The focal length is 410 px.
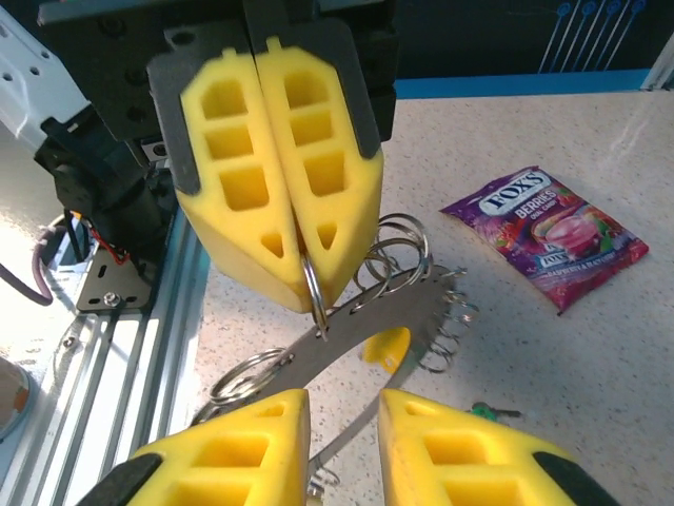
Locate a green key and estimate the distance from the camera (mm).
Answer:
(490, 409), 334 mm

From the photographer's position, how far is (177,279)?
416mm

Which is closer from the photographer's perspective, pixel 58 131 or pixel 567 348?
pixel 58 131

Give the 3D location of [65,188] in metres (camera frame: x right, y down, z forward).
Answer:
(-0.228, -0.058, 0.341)

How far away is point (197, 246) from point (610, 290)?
42.4 centimetres

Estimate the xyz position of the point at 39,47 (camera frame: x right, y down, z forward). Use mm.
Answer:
(-226, -158, 308)

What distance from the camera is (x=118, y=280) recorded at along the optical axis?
1.322 feet

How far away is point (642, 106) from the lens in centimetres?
59.5

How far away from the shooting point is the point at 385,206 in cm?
47.5

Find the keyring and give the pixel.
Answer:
(421, 317)

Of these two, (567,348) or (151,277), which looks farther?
(151,277)

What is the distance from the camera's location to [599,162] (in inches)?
20.44

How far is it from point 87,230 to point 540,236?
1.592 ft

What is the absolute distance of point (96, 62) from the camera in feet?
0.373

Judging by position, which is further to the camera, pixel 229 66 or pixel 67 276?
pixel 67 276

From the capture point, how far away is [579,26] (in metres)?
0.615

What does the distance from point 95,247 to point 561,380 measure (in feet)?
1.560

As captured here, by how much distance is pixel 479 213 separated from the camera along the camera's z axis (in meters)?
0.437

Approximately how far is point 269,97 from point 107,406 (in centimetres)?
33.4
